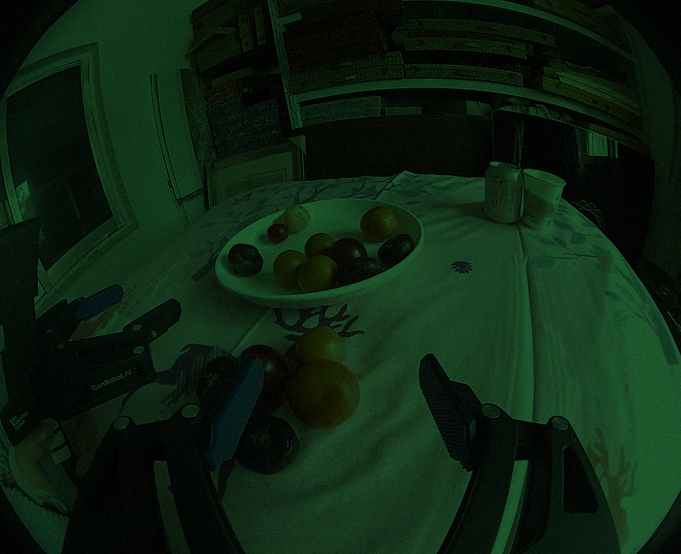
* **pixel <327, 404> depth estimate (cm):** 14.5
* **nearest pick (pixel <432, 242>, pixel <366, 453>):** pixel <366, 453>
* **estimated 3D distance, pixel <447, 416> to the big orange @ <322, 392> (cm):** 8.4
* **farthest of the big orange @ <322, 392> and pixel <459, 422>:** big orange @ <322, 392>
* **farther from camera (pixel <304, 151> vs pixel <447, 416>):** pixel <304, 151>
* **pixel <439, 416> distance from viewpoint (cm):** 8.8
